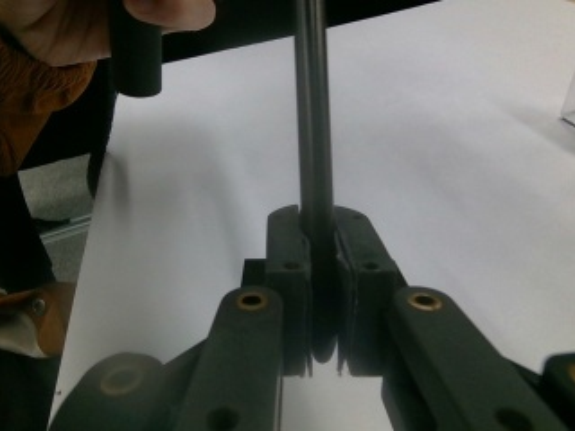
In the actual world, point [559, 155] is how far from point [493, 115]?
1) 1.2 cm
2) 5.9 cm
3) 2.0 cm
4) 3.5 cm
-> 2) 5.9 cm
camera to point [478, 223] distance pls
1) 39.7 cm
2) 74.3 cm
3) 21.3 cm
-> 3) 21.3 cm
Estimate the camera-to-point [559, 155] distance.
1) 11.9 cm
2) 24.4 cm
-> 2) 24.4 cm
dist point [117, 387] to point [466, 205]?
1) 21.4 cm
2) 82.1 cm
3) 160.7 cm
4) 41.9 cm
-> 1) 21.4 cm
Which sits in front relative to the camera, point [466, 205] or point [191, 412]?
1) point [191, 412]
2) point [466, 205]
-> 1) point [191, 412]
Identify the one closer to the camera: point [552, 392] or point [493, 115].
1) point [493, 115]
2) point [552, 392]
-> 2) point [552, 392]
